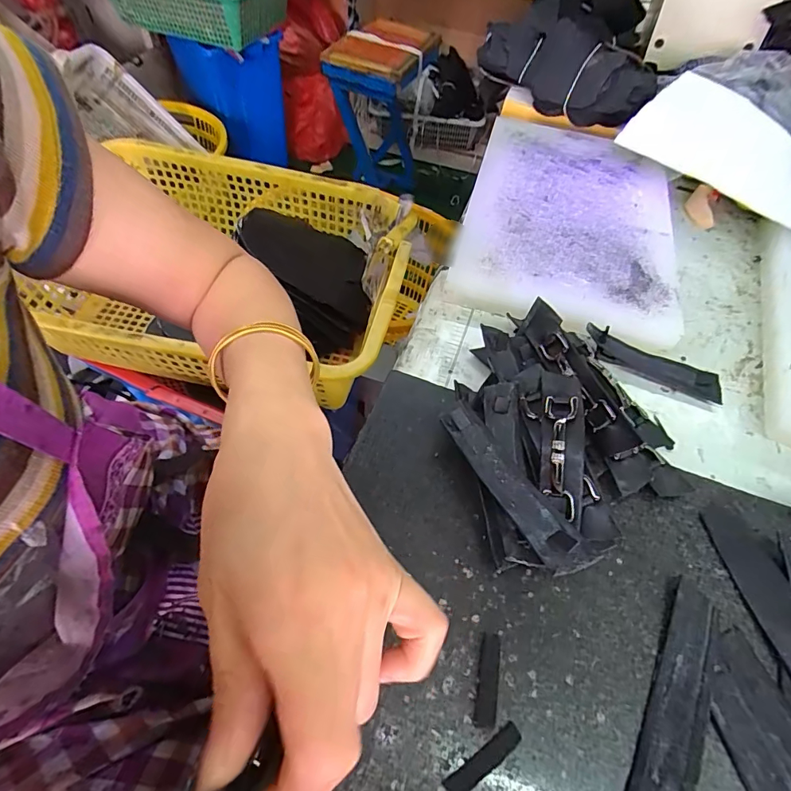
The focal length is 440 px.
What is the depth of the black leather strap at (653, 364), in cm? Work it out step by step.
Endpoints: (589, 337), (721, 393)
Physical size ≈ 11.6 cm
Size in pixels = √((721 − 589)² + (393 − 337)²) = 143 px
Distance = focal length × physical size / size in pixels = 440 × 11.6 / 143 = 35.7 cm
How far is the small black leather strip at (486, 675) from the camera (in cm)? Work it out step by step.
Endpoints: (491, 633), (483, 728)
Physical size ≈ 4.7 cm
Size in pixels = √((491 − 483)² + (728 − 633)²) = 95 px
Distance = focal length × physical size / size in pixels = 440 × 4.7 / 95 = 21.8 cm
